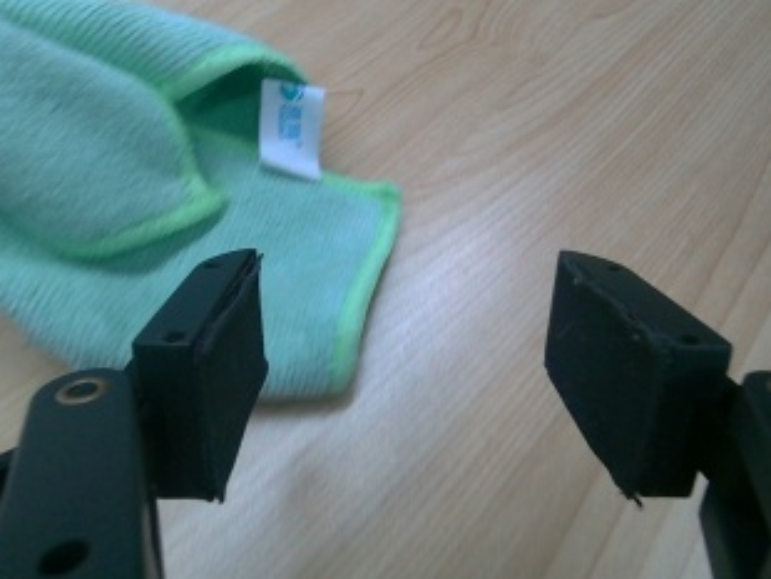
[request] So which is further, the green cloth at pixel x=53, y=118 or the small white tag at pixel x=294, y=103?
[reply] small white tag
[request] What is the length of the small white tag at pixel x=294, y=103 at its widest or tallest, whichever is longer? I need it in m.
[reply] 0.031
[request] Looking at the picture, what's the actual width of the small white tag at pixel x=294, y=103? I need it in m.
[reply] 0.022
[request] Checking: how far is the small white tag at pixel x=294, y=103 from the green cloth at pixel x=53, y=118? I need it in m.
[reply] 0.076
